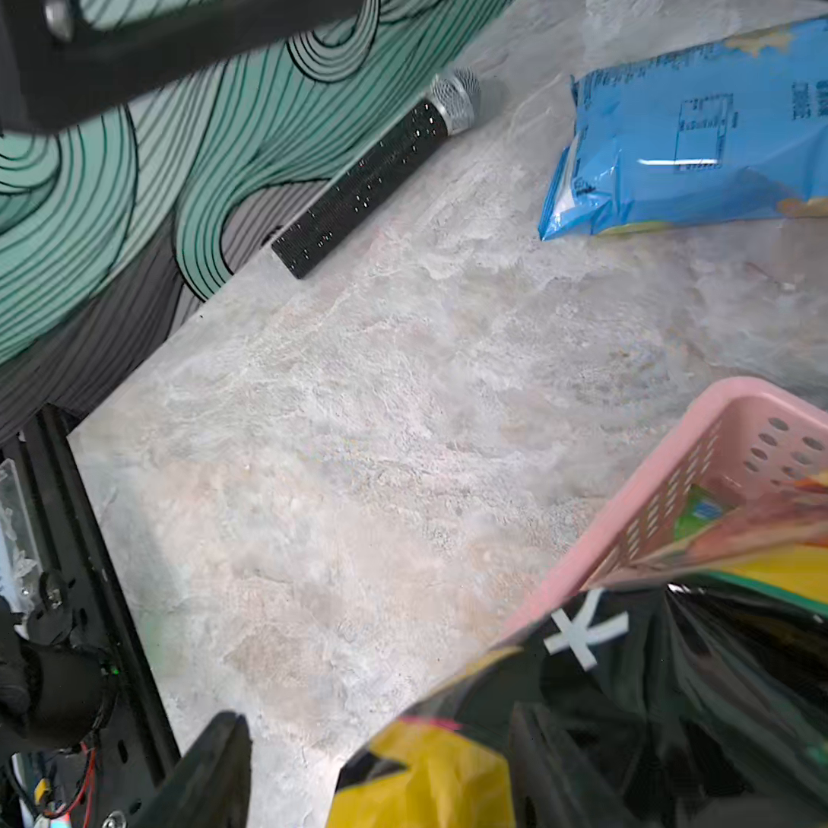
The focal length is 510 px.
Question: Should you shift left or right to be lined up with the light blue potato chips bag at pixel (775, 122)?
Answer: Right.

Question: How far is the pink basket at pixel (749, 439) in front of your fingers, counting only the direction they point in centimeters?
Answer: 16.6 cm.

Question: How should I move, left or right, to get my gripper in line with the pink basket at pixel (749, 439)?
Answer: Right.

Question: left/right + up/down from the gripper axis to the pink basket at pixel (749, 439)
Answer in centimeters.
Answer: 18.5 cm right, then 2.3 cm down.

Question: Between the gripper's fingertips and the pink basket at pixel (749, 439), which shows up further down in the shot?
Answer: The gripper's fingertips.

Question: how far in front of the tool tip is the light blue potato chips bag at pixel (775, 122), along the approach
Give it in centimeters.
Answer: 27.0 cm.

